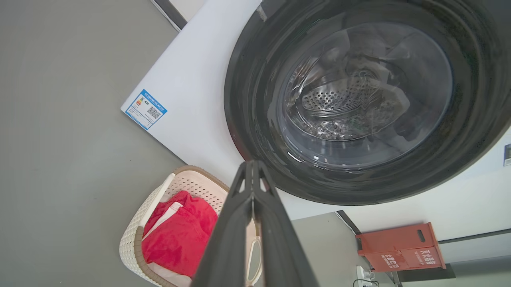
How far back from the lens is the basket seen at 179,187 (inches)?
Estimated at 18 in.
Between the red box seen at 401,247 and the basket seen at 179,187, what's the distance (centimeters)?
approx 127 cm
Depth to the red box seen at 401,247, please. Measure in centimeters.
Depth: 105 cm.
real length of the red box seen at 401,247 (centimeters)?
My estimate is 40 cm.
